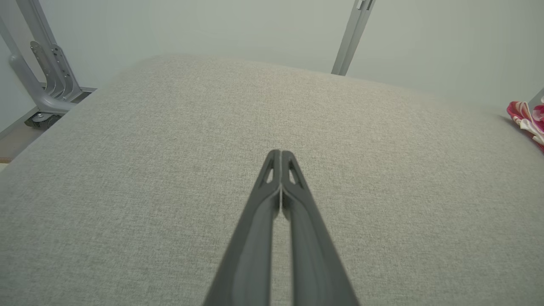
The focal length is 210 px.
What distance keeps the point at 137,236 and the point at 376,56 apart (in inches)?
31.87

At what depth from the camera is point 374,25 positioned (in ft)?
2.09

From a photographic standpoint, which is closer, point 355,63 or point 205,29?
point 205,29

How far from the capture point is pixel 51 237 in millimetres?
155

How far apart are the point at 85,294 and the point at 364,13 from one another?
2.654ft

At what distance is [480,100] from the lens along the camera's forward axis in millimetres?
805

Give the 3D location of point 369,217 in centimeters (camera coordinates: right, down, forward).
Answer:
(9.5, 6.9, 19.9)

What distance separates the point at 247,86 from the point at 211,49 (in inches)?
16.87

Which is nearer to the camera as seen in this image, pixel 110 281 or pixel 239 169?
pixel 110 281

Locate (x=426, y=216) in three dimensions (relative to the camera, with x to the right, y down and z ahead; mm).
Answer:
(160, 71, 206)

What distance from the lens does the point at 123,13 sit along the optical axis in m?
0.59

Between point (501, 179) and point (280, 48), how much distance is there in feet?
2.03

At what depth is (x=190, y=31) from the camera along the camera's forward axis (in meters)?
0.63

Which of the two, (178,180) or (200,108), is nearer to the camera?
(178,180)

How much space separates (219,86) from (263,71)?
109 millimetres

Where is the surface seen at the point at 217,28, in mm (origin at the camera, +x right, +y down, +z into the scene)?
(-166, -366, 629)

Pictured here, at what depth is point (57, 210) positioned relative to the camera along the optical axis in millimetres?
169

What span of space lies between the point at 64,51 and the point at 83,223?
2.711 feet

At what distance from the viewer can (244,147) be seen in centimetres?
23.9

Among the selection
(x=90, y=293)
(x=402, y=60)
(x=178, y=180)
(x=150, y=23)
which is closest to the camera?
(x=90, y=293)

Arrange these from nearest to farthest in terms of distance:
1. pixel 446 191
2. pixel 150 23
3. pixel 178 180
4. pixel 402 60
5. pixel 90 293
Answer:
1. pixel 90 293
2. pixel 178 180
3. pixel 446 191
4. pixel 150 23
5. pixel 402 60

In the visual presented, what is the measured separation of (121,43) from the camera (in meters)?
0.65

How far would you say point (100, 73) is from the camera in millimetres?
714
